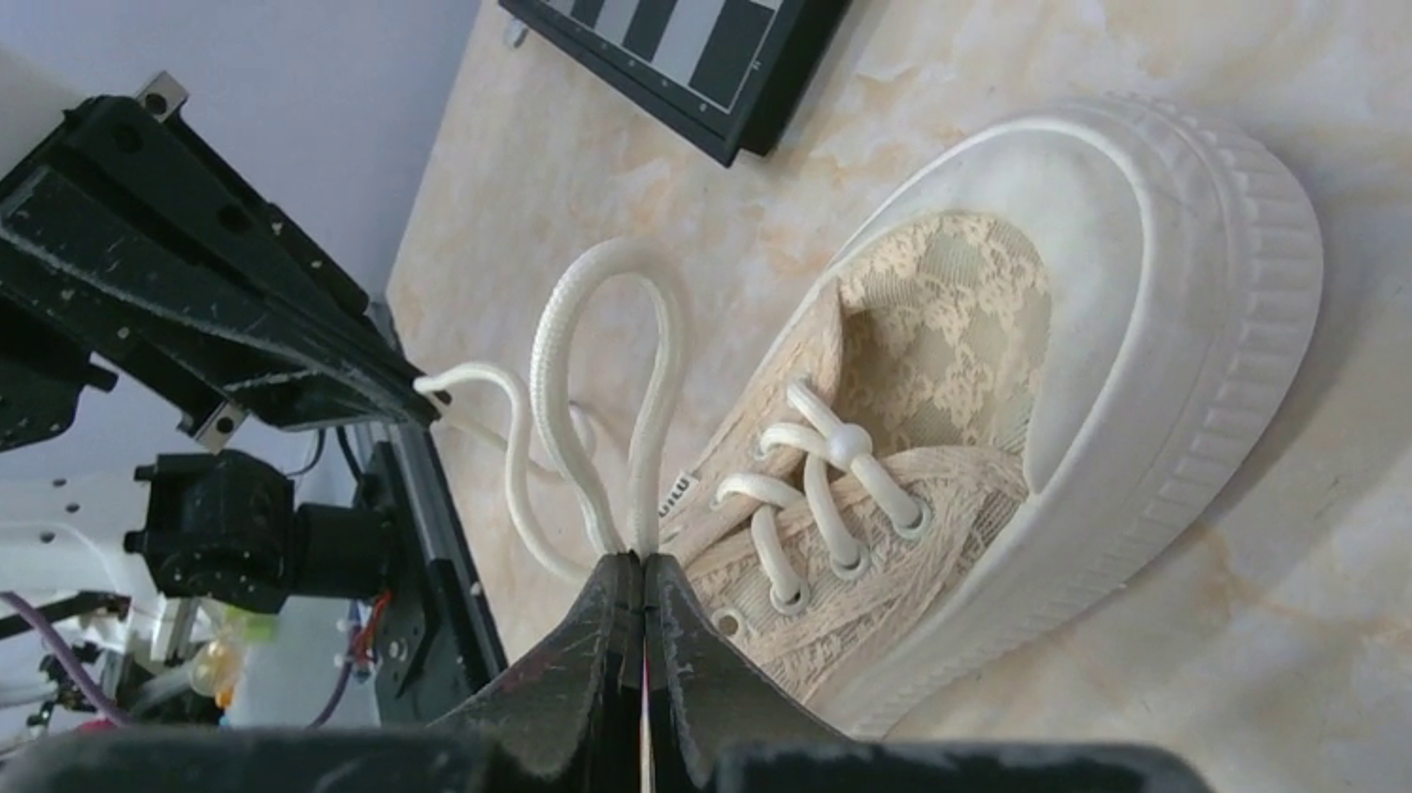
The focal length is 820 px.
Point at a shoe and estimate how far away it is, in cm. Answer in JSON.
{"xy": [1007, 406], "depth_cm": 15.7}
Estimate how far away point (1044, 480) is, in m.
0.15
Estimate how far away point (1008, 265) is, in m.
0.16
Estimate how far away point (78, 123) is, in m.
0.23
